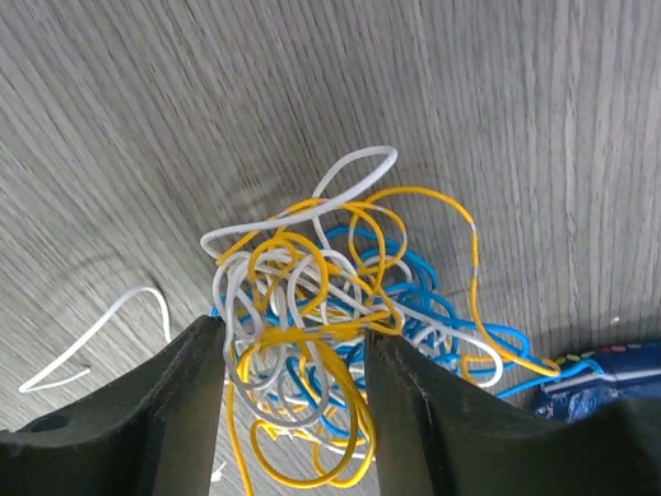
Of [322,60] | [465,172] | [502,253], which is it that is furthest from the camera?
[502,253]

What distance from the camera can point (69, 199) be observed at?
0.429 feet

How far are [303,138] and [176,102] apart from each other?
3.3 centimetres

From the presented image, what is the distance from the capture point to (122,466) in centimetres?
6.2

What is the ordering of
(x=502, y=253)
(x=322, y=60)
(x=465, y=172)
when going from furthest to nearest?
(x=502, y=253)
(x=465, y=172)
(x=322, y=60)

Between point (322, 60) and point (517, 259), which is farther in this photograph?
point (517, 259)

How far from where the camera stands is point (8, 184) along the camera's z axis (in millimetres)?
125

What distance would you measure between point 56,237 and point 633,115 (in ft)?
0.54

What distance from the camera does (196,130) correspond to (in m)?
0.12

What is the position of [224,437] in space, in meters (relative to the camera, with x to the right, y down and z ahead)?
(-0.046, 0.082, 0.210)

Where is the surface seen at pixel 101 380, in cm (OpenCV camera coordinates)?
(-8.4, 4.8, 17.6)

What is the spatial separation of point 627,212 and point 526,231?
0.03 m

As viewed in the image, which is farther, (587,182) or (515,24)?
(587,182)

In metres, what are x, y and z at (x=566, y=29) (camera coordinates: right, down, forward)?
(0.057, -0.052, 0.124)

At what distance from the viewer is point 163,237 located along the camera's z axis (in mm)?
143

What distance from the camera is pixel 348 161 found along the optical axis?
0.14m

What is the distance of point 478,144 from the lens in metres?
0.14

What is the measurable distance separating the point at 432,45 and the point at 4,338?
157 millimetres

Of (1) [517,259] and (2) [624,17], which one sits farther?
(1) [517,259]

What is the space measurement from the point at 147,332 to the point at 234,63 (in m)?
0.10

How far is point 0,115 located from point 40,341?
0.08 metres

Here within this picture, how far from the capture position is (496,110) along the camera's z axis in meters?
0.14

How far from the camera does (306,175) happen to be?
0.452 feet
